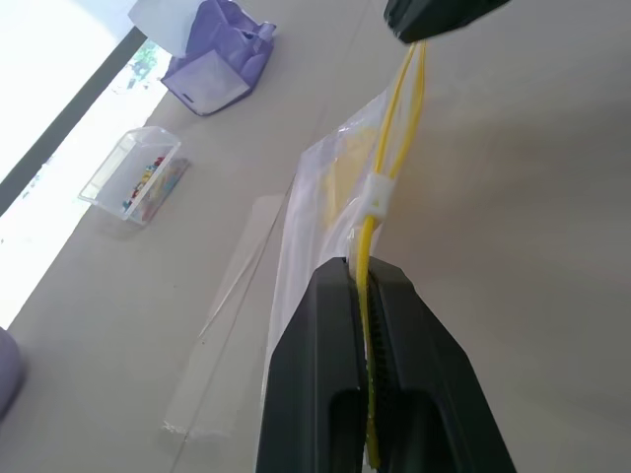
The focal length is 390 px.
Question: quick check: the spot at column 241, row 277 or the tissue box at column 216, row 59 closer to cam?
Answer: In the depth comparison of the spot at column 241, row 277 and the tissue box at column 216, row 59, the closer one is the spot at column 241, row 277.

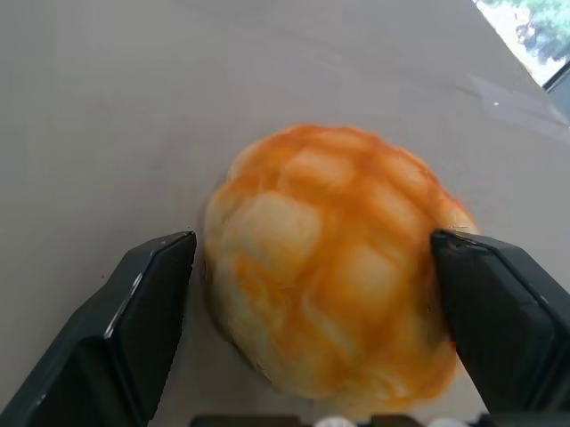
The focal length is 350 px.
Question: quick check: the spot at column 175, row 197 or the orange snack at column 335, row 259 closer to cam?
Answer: In the depth comparison of the spot at column 175, row 197 and the orange snack at column 335, row 259, the closer one is the orange snack at column 335, row 259.

